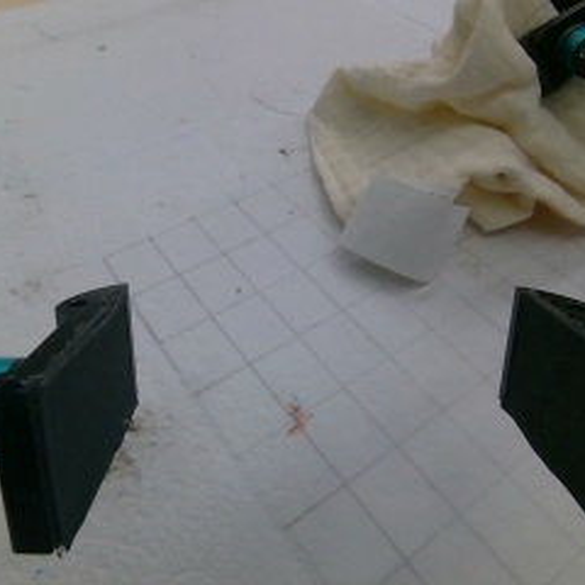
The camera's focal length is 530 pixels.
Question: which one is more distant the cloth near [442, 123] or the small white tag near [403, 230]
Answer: the cloth

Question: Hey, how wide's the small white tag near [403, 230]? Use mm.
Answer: around 37 millimetres

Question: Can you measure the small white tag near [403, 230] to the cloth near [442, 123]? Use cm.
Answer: around 6.5 centimetres

